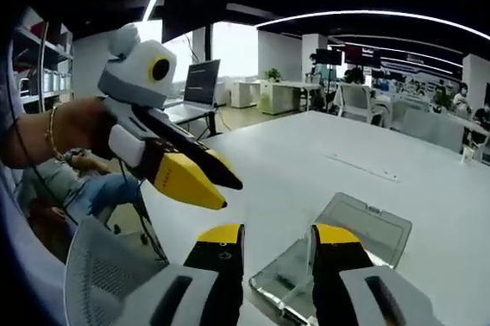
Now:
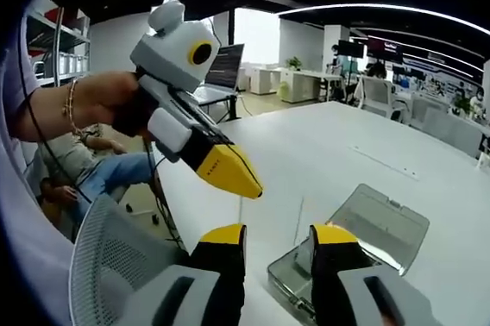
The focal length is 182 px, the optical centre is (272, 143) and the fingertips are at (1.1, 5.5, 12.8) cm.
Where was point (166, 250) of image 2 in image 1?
[153, 267]
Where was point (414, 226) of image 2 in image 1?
[396, 229]
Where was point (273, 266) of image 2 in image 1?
[256, 277]
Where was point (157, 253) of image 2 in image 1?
[144, 271]
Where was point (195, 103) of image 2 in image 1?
[167, 120]
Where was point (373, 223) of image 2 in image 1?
[354, 229]
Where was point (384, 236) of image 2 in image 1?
[366, 241]
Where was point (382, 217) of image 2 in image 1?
[362, 223]
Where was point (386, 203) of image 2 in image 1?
[364, 209]
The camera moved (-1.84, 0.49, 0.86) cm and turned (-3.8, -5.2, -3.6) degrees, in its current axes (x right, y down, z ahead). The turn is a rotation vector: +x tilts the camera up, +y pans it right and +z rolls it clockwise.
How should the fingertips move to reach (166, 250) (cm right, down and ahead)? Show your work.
In image 1: (153, 267)
Lens distortion: too large to triangulate
Depth by eye: about 22.1 cm
Right of the camera: about -17.1 cm
Down from the camera: about 17.3 cm
Offset = (right, down, depth) - fingertips = (-17.1, 17.3, 22.1) - (1.1, 5.5, 12.8) = (-18.2, 11.8, 9.3) cm
Between the fingers? no
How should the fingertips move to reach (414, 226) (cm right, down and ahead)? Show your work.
In image 1: (396, 229)
Lens distortion: too large to triangulate
Depth by eye: about 21.4 cm
Right of the camera: about 24.2 cm
Down from the camera: about 14.0 cm
Offset = (right, down, depth) - fingertips = (24.2, 14.0, 21.4) - (1.1, 5.5, 12.8) = (23.1, 8.5, 8.6) cm
Between the fingers? no
